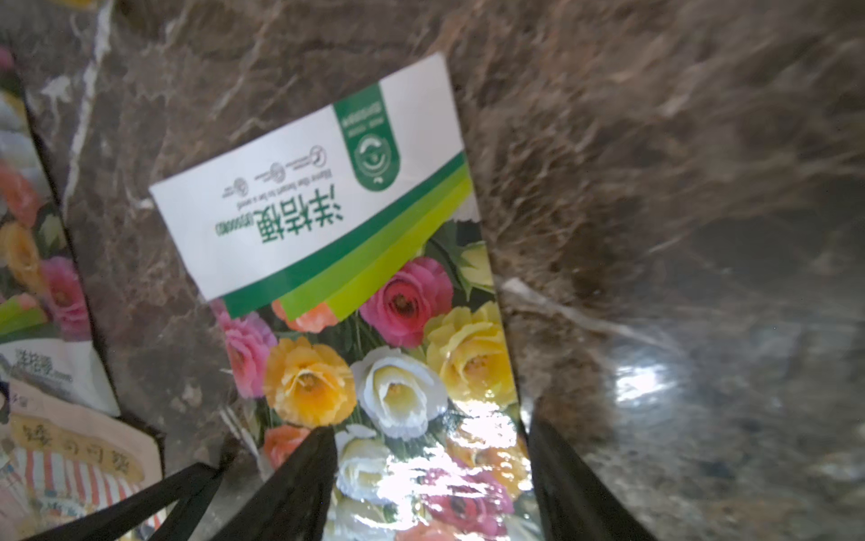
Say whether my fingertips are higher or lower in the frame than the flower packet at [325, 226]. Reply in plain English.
In the frame, the fingertips appear lower than the flower packet at [325, 226].
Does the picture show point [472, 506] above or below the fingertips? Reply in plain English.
In the picture, point [472, 506] is below the fingertips.
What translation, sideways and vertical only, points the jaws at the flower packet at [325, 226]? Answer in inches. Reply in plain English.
The horizontal and vertical correction to target the flower packet at [325, 226] is 1.4 inches left and 2.2 inches up.
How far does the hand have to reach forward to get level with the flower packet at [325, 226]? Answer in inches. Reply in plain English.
Projected onto the approach axis, the distance from the fingertips to the flower packet at [325, 226] comes to 1.3 inches.
